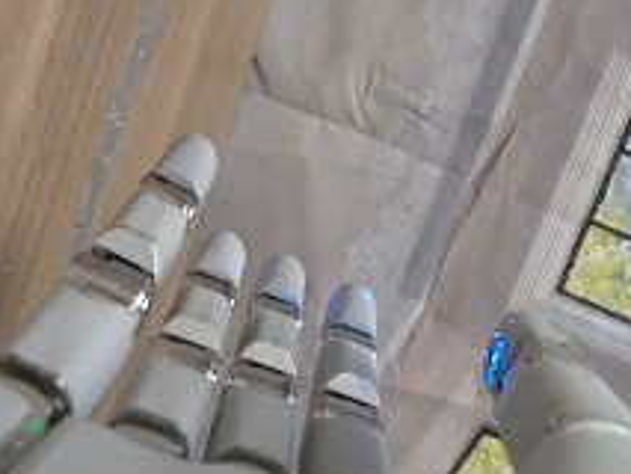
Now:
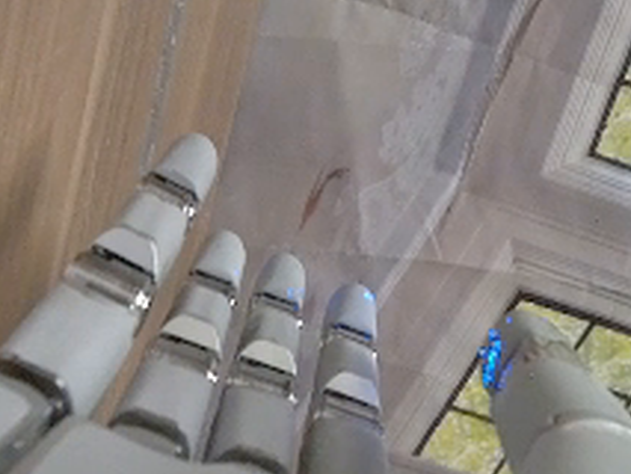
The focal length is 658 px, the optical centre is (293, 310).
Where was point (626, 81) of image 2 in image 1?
[595, 222]
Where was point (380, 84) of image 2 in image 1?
[348, 205]
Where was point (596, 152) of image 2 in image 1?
[564, 290]
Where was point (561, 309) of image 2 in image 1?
hidden
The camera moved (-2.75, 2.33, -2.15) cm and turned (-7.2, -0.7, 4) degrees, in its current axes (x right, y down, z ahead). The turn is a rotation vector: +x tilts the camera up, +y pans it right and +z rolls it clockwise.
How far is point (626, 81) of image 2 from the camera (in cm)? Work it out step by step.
In image 1: (595, 222)
Lens distortion: small, but non-square pixels can throw off triangulation
Depth ≈ 52.1 cm
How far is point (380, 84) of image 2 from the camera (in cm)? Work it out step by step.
In image 1: (348, 205)
Lens distortion: small, but non-square pixels can throw off triangulation
Depth ≈ 53.1 cm
